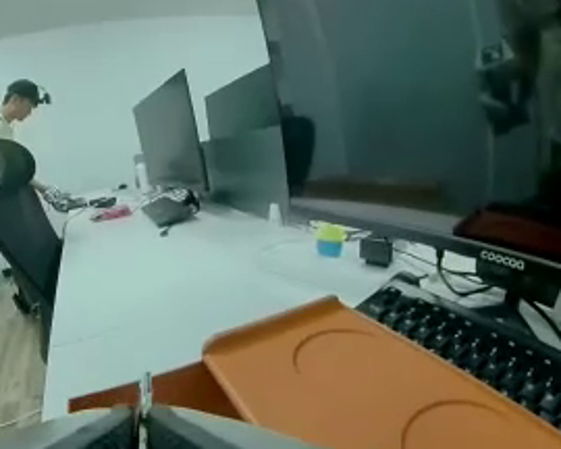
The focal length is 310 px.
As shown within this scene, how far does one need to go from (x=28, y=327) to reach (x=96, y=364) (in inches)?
77.52

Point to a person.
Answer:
(17,125)

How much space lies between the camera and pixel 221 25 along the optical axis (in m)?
3.414

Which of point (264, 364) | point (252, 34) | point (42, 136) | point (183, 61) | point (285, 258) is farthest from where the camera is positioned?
point (252, 34)

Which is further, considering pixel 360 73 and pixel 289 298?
pixel 289 298

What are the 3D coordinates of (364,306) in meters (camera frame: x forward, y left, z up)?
(0.383, -0.100, -0.092)

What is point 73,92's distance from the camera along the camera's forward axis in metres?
2.506

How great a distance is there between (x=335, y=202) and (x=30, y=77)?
328.6cm

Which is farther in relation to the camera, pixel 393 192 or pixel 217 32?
pixel 217 32

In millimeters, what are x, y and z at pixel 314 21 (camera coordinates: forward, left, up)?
(385, -59, 250)

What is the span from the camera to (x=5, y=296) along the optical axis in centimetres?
196.2

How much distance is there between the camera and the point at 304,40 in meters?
0.409

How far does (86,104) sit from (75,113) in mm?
137

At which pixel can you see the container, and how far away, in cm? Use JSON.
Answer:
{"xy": [408, 418], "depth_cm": 18.1}

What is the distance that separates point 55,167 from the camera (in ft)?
8.023

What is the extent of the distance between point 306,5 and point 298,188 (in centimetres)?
25.3

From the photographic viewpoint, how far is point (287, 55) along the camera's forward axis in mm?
438

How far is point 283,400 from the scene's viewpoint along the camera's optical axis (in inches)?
7.72

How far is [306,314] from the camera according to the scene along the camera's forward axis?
0.933ft
